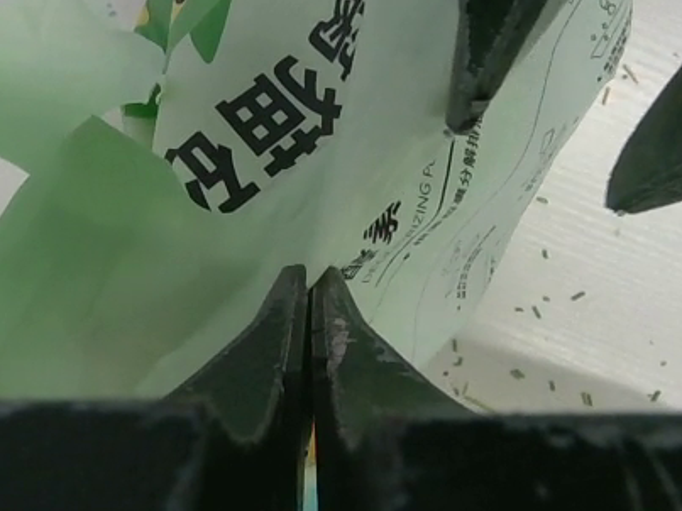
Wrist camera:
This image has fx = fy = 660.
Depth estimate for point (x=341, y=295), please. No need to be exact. 12 centimeters, roughly.
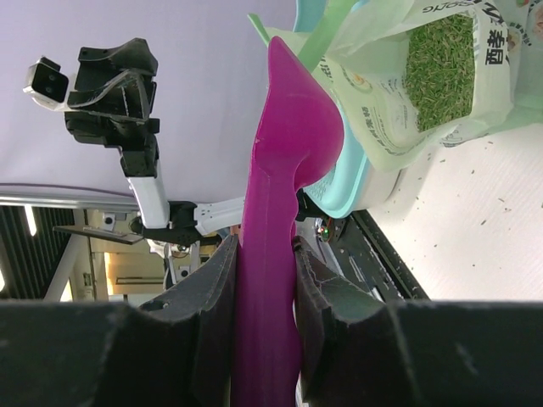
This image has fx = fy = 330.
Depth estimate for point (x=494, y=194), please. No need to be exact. 40 centimeters, roughly.
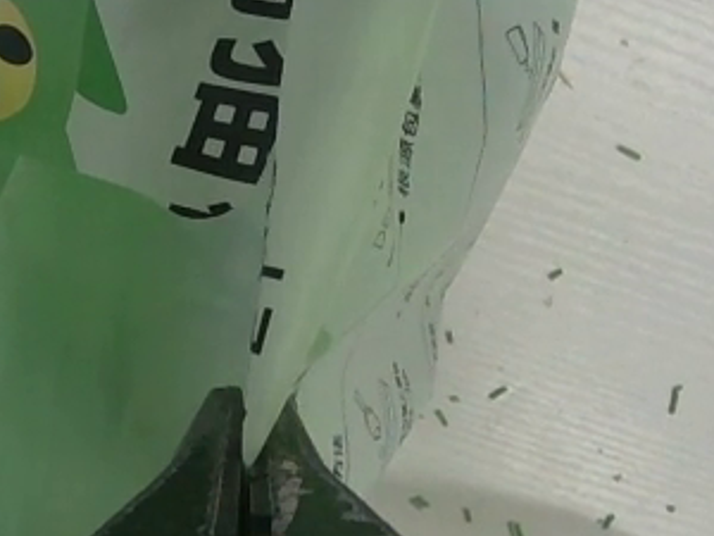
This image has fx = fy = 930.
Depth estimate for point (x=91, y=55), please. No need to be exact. 19 centimeters, roughly.
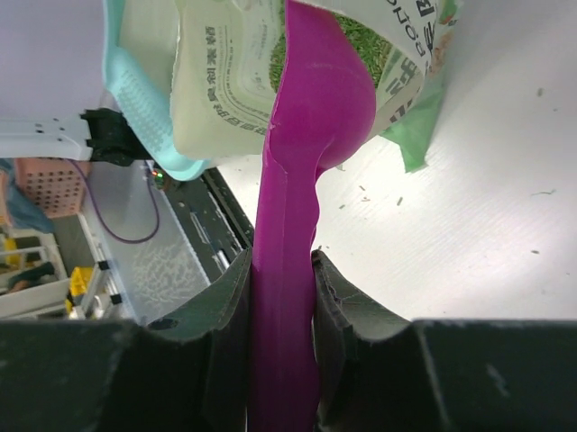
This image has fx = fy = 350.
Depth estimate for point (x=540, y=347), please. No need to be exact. 3 centimeters, roughly.
